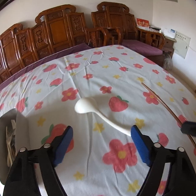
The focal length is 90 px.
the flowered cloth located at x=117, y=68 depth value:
35.3 centimetres
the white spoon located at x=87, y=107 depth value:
21.0 centimetres
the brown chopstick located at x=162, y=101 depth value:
22.4 centimetres
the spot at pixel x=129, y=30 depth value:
109.3 centimetres
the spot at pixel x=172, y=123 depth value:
17.6 centimetres
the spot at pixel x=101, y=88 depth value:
27.6 centimetres
